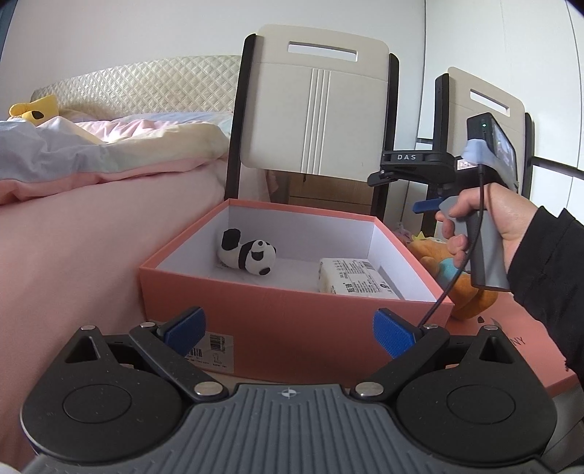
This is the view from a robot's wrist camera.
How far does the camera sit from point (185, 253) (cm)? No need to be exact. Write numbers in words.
Thirty-three centimetres

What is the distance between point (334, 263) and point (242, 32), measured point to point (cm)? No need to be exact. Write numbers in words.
One hundred thirty-eight centimetres

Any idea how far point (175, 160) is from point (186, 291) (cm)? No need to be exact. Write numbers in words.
Thirty centimetres

